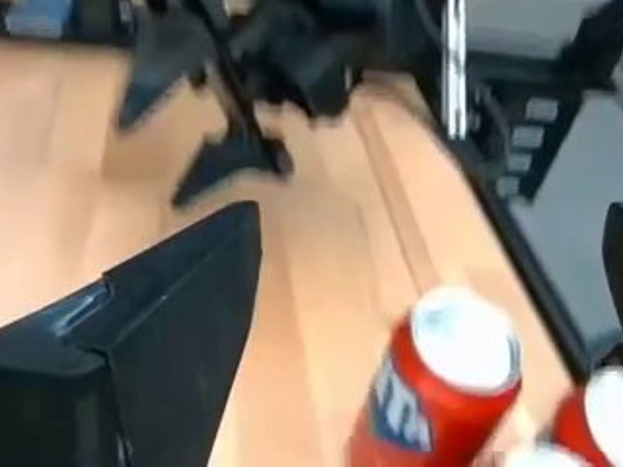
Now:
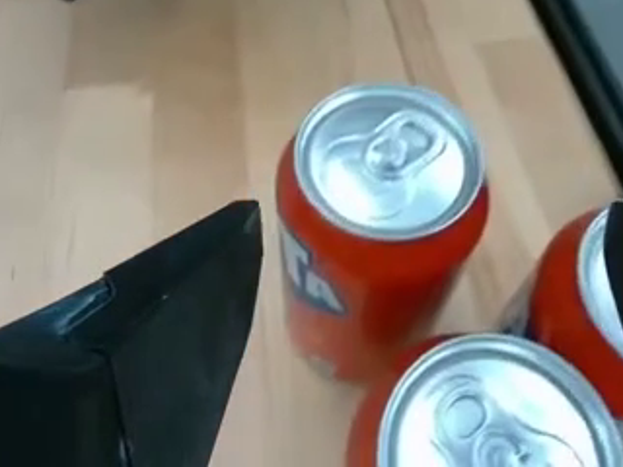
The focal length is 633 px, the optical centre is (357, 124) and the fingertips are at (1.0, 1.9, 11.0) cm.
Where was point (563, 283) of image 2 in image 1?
[574, 426]
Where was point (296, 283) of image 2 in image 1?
[393, 424]
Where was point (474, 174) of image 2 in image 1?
[515, 357]
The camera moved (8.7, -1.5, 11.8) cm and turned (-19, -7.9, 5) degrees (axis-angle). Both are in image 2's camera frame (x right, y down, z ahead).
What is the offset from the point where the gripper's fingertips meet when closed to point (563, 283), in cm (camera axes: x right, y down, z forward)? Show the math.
Same point in image 1: (574, 426)
Lens distortion: small
Corrected for the turn = (574, 426) rotated by (19, 7.9, -5) degrees = (668, 184)
Disparity in x = 668 - 563 = 105 px
Pixels from centre = 668 - 357 = 311 px
Depth = (focal length * move right - pixels from centre * move ahead) / disparity = (633 * 8.7 - 311 * 11.8) / 105 = (5507.1 - 3669.8) / 105 = 1837.3 / 105 = 17.5 cm
Right of the camera = (x - centre x) * depth / focal length = (563 - 357) * 17.5 / 633 = 5.7 cm
Down from the camera = (y - centre y) * depth / focal length = (283 - 124) * 17.5 / 633 = 4.4 cm
Offset = (right, down, depth) - fingertips = (5.7, 4.4, 17.5) - (1.0, 1.9, 11.0) = (4.7, 2.5, 6.5) cm
Between the fingers? no
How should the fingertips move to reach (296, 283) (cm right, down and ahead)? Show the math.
Same point in image 1: (393, 424)
Lens distortion: small
Corrected for the turn = (393, 424) rotated by (19, 7.9, -5) degrees = (491, 190)
Disparity in x = 491 - 296 = 195 px
Pixels from centre = 491 - 357 = 134 px
Depth = (focal length * move right - pixels from centre * move ahead) / disparity = (633 * 8.7 - 134 * 11.8) / 195 = (5507.1 - 1581.2) / 195 = 3925.9 / 195 = 20.1 cm
Right of the camera = (x - centre x) * depth / focal length = (296 - 357) * 20.1 / 633 = -1.9 cm
Down from the camera = (y - centre y) * depth / focal length = (283 - 124) * 20.1 / 633 = 5.0 cm
Offset = (right, down, depth) - fingertips = (-1.9, 5.0, 20.1) - (1.0, 1.9, 11.0) = (-2.9, 3.1, 9.1) cm
Between the fingers? no
